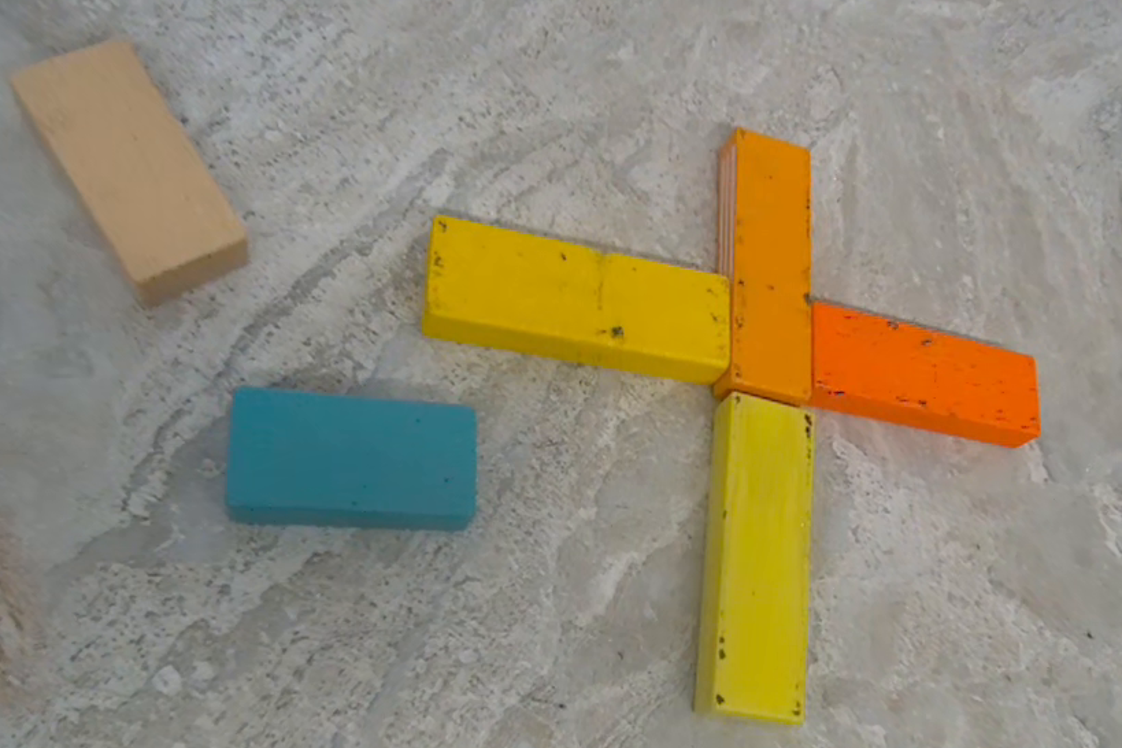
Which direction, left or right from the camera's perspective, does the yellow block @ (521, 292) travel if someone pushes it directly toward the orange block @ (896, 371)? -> right
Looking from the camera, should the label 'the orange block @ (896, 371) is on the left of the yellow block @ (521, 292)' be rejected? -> yes
